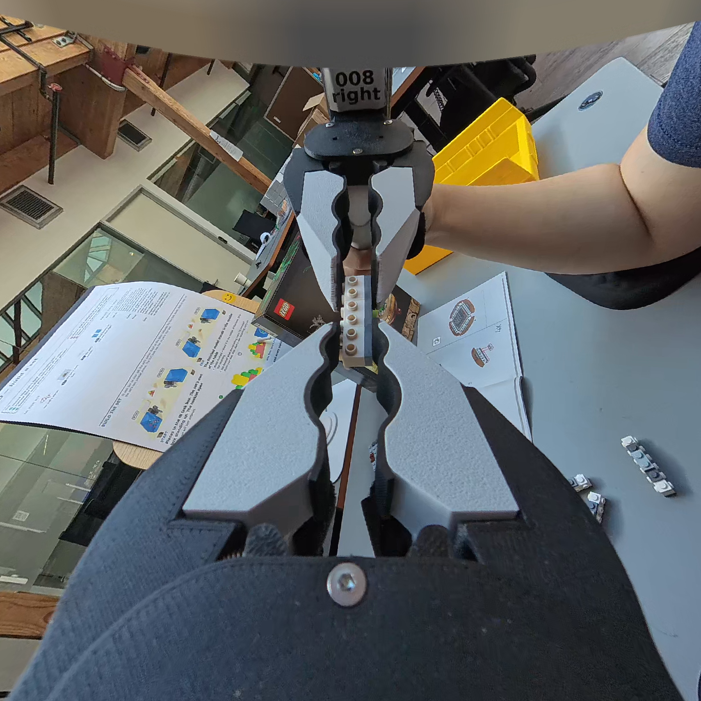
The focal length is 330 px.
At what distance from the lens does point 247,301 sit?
0.654m

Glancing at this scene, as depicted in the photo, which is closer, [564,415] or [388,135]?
[388,135]

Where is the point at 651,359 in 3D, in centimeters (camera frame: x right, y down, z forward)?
(28.7, 0.9, 30.7)

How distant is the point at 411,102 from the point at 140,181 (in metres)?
4.948

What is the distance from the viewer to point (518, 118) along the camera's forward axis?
610mm

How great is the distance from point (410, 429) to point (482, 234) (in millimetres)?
265

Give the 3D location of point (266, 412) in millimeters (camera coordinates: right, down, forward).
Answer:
(-22, 16, 87)

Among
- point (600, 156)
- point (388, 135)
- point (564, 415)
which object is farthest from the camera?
point (600, 156)

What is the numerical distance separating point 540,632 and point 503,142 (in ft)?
2.609

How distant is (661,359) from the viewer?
0.302 m

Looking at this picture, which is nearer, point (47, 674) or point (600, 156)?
point (47, 674)

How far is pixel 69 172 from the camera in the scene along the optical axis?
14.246 ft

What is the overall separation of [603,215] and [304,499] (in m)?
0.347

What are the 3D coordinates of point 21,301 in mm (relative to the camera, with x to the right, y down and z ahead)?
(-3473, -514, 3586)

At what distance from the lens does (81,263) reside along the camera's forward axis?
160.37 inches

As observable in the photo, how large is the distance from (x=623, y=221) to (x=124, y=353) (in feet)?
2.128

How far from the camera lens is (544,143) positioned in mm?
601

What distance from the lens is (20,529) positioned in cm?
316.4

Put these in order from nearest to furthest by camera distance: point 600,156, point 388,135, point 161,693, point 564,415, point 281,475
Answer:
point 161,693 < point 281,475 < point 388,135 < point 564,415 < point 600,156

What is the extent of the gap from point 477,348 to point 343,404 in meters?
0.312

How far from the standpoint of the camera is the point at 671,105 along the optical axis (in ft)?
0.690

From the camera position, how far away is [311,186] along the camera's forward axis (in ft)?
0.652
